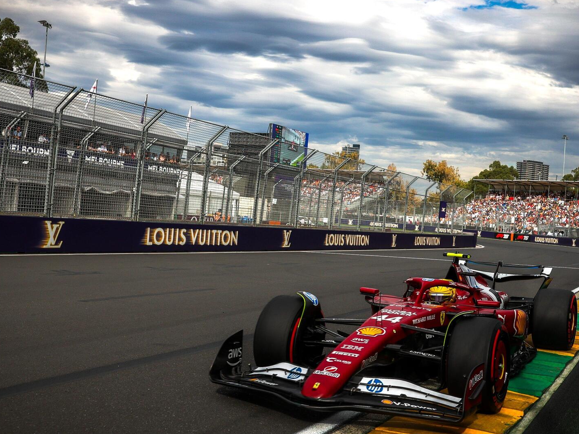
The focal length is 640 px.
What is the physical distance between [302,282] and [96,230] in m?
5.22

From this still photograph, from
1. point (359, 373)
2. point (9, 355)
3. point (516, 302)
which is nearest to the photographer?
point (359, 373)

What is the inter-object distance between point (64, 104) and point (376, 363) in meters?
10.2

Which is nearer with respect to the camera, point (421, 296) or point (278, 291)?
point (421, 296)

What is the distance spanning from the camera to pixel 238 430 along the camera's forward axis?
12.2 feet

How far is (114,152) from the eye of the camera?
551 inches

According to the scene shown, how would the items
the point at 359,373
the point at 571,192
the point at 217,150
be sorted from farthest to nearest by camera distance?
the point at 571,192 > the point at 217,150 > the point at 359,373

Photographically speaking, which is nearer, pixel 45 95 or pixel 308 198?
pixel 45 95

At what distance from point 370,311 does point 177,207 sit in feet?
28.5

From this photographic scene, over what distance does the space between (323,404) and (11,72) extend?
10502 millimetres

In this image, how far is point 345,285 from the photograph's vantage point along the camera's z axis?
10842 millimetres

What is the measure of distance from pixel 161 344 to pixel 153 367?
78 centimetres

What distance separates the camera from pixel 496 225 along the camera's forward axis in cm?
5185

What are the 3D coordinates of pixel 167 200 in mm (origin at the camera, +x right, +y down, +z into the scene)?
(-2936, -386, 15426)

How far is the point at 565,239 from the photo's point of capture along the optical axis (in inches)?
1624

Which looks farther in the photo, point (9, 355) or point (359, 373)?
point (9, 355)

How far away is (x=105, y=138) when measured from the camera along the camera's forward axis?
45.3 ft

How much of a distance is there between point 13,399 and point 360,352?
2198 millimetres

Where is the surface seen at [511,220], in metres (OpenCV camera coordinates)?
(19.28, 0.30, 54.63)

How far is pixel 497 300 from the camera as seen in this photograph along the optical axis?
19.5ft

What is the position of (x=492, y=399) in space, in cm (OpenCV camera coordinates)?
(135, 121, 418)

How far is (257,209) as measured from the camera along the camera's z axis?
18.3 metres

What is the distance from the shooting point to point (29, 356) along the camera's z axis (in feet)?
16.4
